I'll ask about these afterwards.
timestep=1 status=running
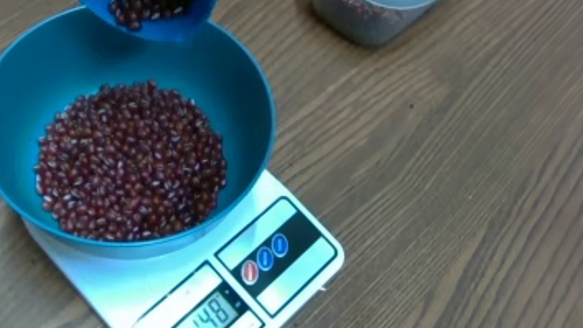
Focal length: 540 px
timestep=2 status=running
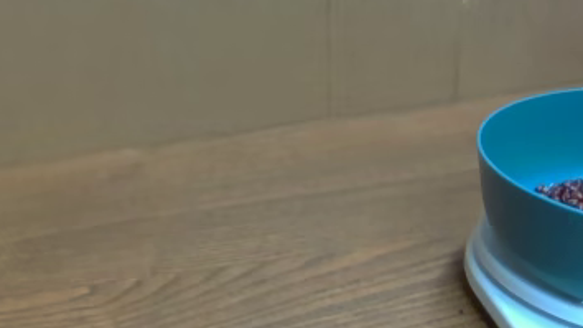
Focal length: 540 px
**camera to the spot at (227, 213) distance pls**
about 463mm

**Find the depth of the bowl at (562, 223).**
about 266mm

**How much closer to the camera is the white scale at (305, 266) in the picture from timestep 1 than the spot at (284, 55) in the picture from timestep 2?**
237mm

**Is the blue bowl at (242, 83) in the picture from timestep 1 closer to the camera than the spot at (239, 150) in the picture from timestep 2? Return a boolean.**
true

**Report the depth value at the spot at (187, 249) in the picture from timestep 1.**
about 341mm

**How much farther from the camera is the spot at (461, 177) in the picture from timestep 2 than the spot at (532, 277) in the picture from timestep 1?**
90mm

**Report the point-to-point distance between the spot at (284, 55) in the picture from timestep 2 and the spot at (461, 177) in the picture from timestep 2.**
about 225mm

